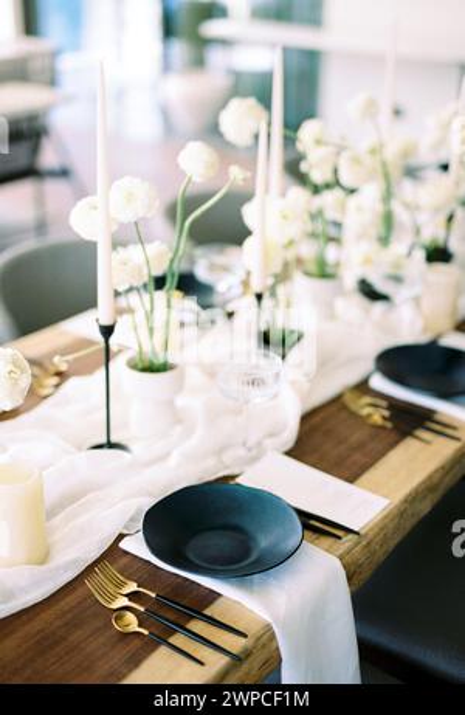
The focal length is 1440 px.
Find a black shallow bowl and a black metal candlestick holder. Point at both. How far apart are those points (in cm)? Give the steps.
Black shallow bowl: pixel (222, 531), depth ~ 163.1 cm
Black metal candlestick holder: pixel (107, 393), depth ~ 174.7 cm
Gap across the image ~ 20.7 cm
Depth gap = 174.7 - 163.1 = 11.6 cm
Total distance = sqrt(gap across the image**2 + depth gap**2) = sqrt(20.7**2 + 11.6**2) = 23.7 cm
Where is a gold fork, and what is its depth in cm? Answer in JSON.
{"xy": [124, 602], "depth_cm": 151.4}
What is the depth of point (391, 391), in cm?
201.5
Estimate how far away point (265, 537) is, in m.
1.61
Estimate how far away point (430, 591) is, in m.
1.88
